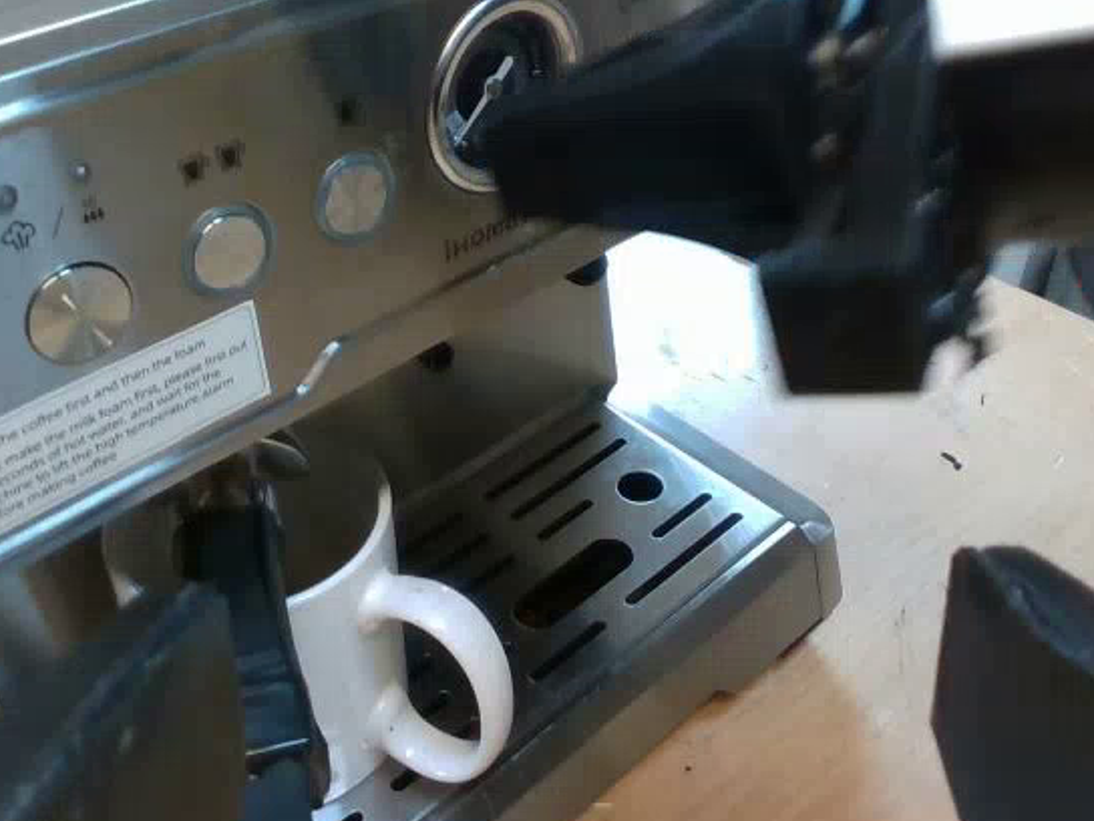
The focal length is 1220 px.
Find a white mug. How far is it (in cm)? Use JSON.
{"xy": [344, 614], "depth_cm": 33.9}
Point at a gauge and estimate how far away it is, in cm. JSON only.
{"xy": [495, 71], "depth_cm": 26.6}
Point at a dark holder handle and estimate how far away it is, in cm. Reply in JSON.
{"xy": [254, 644], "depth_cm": 25.3}
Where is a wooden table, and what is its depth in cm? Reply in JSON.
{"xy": [1018, 453], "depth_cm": 60.4}
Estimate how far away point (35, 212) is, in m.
0.200
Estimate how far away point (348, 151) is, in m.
0.243
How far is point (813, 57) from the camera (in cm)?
20.0
